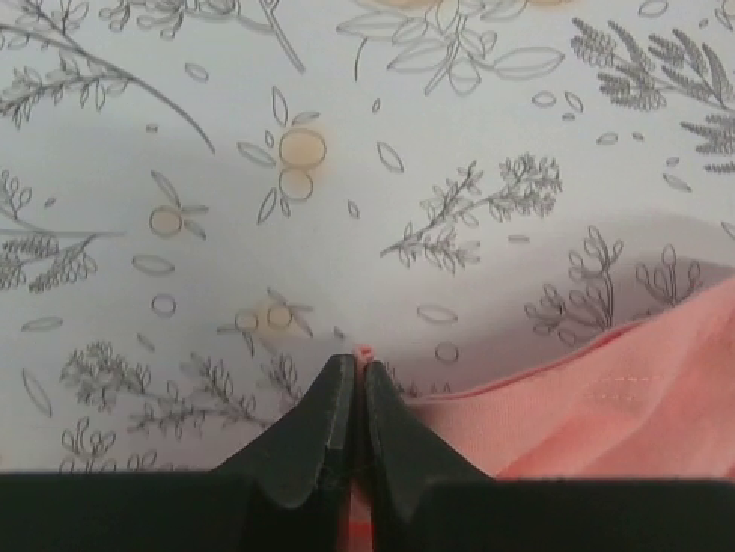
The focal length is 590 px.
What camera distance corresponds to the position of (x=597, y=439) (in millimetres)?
154

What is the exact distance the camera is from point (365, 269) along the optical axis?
164 mm

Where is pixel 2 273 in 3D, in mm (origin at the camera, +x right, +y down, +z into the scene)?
(-99, -1, 158)

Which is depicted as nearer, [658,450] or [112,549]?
[112,549]

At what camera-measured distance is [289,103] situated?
0.538 ft

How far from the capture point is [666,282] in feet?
0.554

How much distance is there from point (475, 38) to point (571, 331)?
3.40 inches

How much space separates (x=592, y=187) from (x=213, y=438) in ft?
0.417

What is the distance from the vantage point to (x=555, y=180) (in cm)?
16.8

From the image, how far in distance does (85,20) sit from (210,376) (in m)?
0.102

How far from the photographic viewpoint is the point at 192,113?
16.2cm

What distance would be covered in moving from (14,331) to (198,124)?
75 millimetres

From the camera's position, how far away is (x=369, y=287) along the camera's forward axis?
0.537 feet

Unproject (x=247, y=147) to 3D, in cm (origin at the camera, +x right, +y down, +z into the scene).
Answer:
(-3.3, -3.5, 16.3)

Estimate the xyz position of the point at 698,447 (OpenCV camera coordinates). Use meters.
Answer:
(0.090, 0.046, 0.158)

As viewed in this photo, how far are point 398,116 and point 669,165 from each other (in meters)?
0.079

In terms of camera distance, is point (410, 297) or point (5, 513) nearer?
point (5, 513)

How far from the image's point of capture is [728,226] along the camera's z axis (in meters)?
0.171

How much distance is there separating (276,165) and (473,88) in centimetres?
5.9

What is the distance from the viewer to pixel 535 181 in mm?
167
